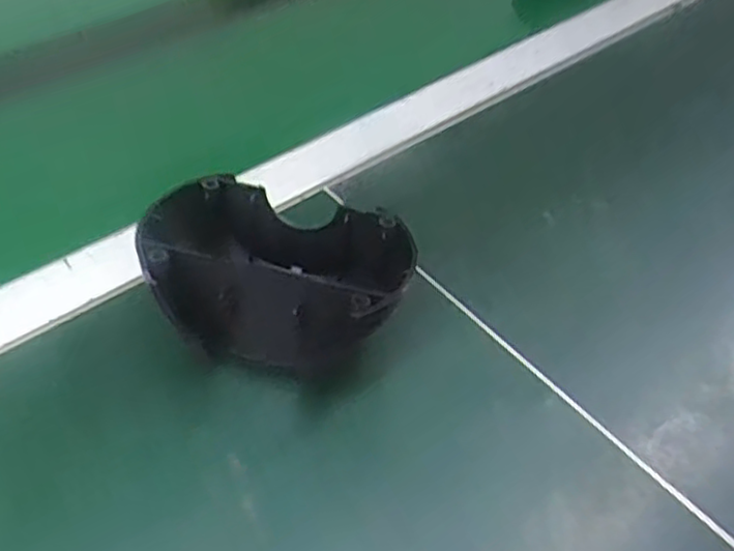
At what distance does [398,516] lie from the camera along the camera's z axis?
355 mm

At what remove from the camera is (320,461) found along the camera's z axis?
1.183 feet

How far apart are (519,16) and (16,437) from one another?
0.708 m

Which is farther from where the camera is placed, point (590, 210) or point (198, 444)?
point (590, 210)

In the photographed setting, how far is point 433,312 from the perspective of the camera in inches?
16.63

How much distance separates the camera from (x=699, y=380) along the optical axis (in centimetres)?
40.8

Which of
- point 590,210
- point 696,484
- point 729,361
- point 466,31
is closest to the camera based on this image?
point 696,484

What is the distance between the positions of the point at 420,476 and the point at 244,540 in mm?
91

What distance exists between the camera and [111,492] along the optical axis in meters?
0.342

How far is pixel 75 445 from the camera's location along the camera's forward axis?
0.353 metres

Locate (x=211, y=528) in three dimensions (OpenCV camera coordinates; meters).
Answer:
(-0.070, 0.115, 0.335)

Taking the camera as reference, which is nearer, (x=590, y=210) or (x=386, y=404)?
(x=386, y=404)

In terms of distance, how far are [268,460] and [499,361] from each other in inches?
5.36

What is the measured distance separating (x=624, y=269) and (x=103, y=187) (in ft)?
2.420

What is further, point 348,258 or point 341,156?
point 341,156

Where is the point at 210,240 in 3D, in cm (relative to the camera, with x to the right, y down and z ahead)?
(-8.4, -1.9, 39.9)

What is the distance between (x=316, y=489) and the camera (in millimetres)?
353

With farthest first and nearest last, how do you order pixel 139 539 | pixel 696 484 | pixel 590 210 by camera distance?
pixel 590 210 > pixel 696 484 > pixel 139 539

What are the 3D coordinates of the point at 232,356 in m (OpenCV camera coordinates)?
(-0.070, 0.042, 0.381)

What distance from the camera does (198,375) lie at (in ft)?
1.241

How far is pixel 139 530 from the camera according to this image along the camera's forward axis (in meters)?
0.333

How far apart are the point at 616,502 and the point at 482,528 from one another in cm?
6.6

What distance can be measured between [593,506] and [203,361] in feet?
0.682
